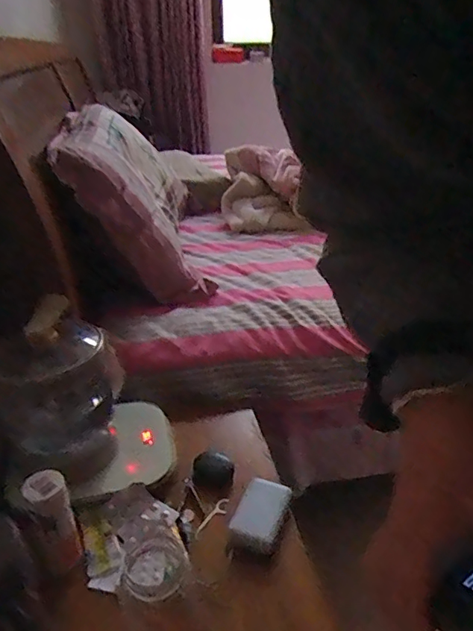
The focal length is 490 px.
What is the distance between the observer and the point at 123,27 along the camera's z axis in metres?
2.444

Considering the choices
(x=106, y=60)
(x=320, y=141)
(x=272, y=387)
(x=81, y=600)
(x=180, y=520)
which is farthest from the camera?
(x=106, y=60)

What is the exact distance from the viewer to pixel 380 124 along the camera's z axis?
1.126 feet

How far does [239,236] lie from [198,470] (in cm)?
77.0

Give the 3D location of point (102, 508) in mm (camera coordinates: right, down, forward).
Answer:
(-176, 254, 643)

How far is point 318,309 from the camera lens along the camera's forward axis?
98.4cm

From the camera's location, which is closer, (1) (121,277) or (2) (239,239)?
(1) (121,277)

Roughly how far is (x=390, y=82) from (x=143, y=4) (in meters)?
2.658

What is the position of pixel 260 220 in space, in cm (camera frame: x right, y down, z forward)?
(6.8, -27.7, 142.2)

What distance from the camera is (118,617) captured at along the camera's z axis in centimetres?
55.3

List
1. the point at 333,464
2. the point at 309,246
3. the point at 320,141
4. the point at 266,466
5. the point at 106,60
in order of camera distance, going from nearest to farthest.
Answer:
the point at 320,141, the point at 266,466, the point at 333,464, the point at 309,246, the point at 106,60

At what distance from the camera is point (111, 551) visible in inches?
24.14

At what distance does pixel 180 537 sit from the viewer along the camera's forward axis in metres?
0.635

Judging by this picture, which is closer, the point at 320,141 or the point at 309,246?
the point at 320,141

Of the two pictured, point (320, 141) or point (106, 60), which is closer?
point (320, 141)

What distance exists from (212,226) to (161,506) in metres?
0.908

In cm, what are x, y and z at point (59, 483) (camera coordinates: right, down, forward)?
(-20.2, 19.1, 55.6)

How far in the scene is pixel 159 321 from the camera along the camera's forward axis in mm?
957

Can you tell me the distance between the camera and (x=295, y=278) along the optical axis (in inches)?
43.36

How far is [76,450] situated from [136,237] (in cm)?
42.8

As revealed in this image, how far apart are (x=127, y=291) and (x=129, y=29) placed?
2.084 m

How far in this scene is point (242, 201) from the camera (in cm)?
145.1

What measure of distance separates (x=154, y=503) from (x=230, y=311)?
0.442 m
